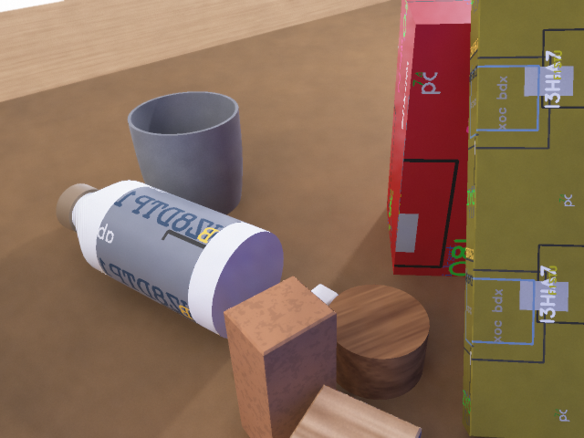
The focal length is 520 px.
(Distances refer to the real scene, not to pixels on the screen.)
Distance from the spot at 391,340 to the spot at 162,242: 11.8 centimeters
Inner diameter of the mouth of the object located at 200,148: 6.9 centimeters
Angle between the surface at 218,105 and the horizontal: 90 degrees
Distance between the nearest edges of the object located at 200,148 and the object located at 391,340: 12.9 centimeters
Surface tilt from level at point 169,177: 87 degrees
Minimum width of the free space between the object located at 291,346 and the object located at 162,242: 3.8 centimeters
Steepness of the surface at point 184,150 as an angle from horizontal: 89 degrees
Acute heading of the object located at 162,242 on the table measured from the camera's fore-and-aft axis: 54 degrees
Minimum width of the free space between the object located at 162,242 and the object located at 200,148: 1.6 centimeters
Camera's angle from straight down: 55 degrees
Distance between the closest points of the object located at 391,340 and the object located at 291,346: 1.6 centimeters
